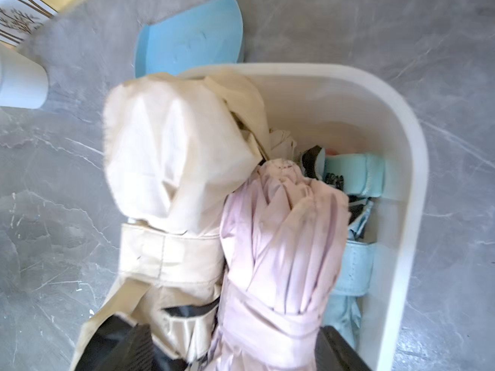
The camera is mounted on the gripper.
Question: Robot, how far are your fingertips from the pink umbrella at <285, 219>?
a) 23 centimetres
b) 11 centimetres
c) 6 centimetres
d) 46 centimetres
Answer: c

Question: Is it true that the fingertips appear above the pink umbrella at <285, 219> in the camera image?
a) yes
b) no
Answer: b

